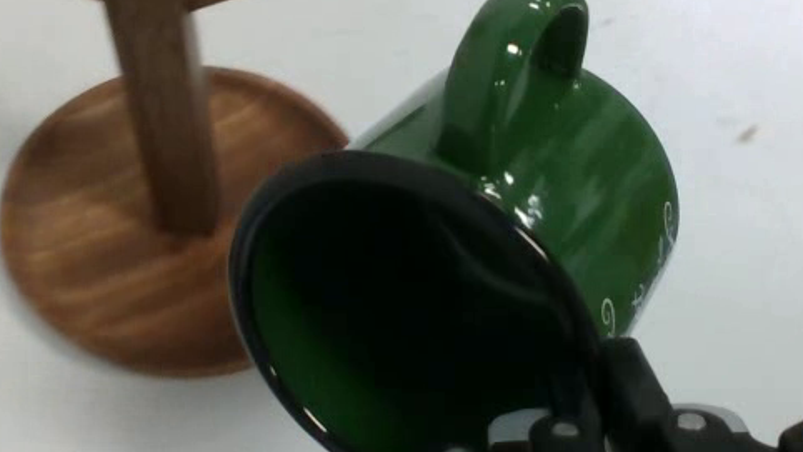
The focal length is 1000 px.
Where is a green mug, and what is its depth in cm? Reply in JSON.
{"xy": [422, 272], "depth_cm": 25.7}
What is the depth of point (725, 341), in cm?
43.3
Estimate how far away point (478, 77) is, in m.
0.182
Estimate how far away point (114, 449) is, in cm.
37.4
